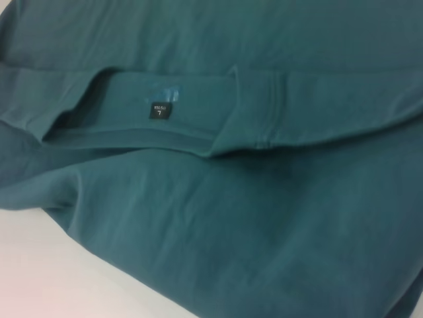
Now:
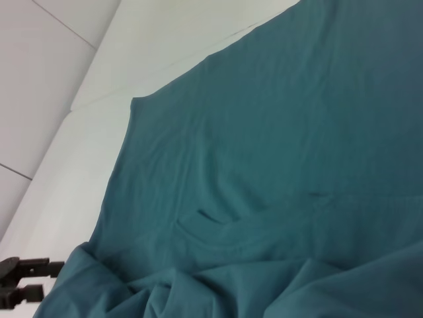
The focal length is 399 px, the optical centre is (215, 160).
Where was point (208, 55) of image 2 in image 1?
out of view
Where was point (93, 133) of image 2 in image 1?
out of view
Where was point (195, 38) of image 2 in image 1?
out of view
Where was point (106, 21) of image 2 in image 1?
out of view
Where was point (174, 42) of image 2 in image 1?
out of view
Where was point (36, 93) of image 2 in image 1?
out of view
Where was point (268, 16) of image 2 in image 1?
out of view
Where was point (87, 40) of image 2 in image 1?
out of view
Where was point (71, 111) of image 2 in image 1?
out of view
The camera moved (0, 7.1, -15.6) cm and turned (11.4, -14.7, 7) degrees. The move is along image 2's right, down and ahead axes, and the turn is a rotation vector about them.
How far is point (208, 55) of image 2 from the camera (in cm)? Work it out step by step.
In image 1: out of view, so can't triangulate
Estimated depth: about 60.9 cm
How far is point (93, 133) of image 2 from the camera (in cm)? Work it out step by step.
In image 1: out of view, so can't triangulate
Estimated depth: about 80.9 cm
